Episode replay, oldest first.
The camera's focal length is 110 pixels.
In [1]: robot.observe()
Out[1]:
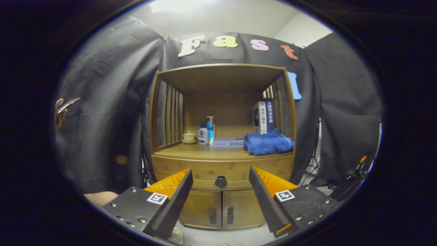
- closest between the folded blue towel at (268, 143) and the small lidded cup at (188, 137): The folded blue towel
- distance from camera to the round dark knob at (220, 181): 31.9 cm
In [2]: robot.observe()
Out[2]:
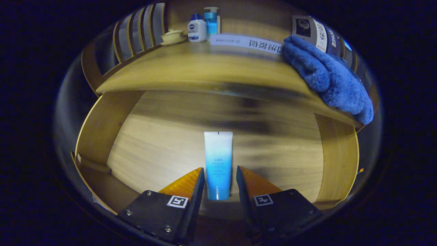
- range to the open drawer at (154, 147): 16.4 cm
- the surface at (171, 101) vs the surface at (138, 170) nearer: The surface at (138, 170)
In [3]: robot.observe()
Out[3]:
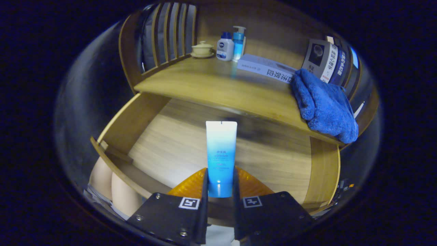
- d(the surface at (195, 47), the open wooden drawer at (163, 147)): 37.3 cm
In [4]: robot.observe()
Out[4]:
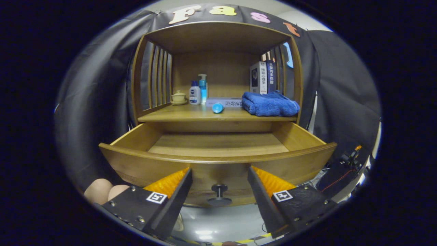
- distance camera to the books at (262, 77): 43.1 cm
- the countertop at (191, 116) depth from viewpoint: 31.5 cm
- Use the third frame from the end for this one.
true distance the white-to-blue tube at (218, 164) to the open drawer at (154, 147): 11.9 cm
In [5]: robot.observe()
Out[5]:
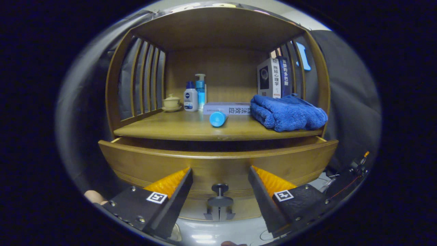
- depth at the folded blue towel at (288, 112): 18.8 cm
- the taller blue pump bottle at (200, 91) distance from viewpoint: 43.1 cm
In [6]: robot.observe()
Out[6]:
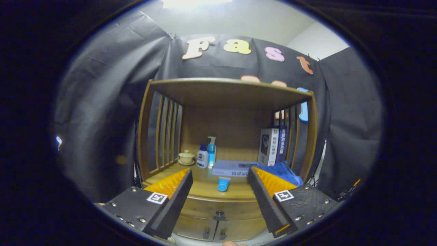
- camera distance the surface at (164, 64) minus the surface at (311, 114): 40.5 cm
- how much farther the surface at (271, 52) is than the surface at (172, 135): 22.1 cm
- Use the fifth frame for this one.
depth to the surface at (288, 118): 18.7 cm
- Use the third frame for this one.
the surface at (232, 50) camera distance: 28.0 cm
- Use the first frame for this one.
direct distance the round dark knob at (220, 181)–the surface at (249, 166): 11.1 cm
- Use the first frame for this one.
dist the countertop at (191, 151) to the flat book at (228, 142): 19.1 cm
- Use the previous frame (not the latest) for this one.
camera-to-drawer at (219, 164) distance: 13.9 cm
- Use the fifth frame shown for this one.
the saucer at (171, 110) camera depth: 42.8 cm
